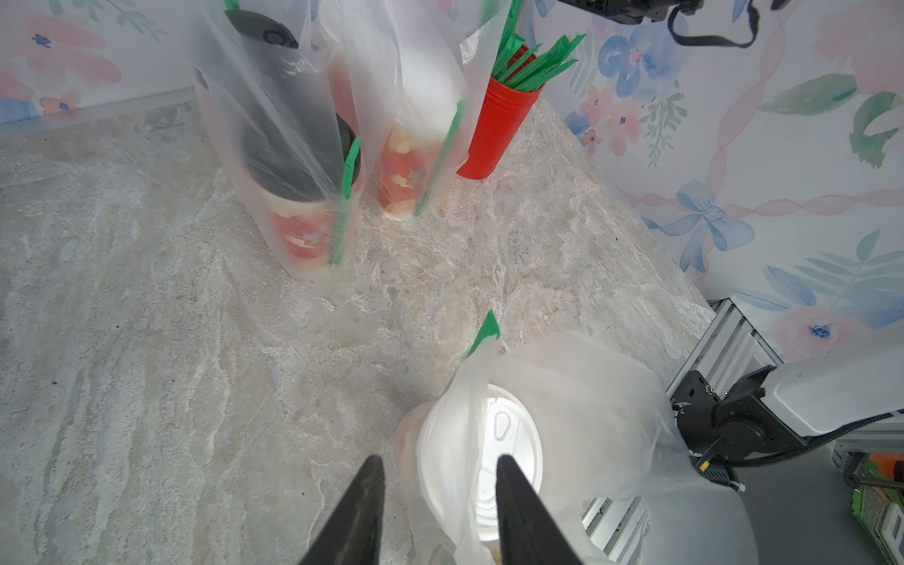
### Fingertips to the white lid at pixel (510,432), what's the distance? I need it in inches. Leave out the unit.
5

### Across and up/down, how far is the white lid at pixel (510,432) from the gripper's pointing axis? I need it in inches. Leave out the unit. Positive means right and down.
(2, 4)

